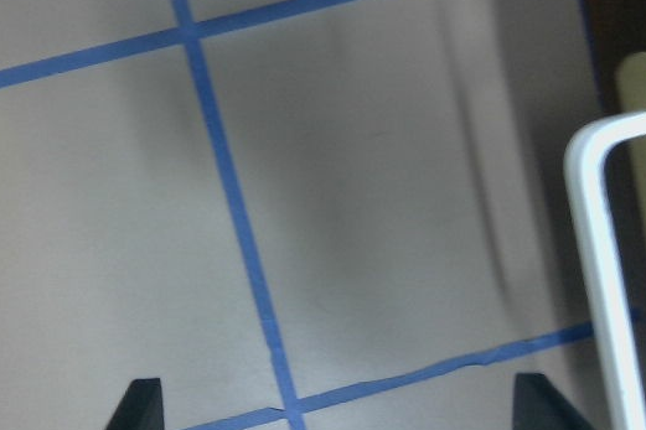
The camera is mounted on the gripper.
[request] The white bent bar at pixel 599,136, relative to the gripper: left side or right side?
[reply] right
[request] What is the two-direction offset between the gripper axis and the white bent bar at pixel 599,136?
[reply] right 4.0in / up 2.7in
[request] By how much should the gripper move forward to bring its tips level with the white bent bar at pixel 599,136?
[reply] 2.4in
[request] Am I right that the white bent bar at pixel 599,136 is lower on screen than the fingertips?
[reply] no
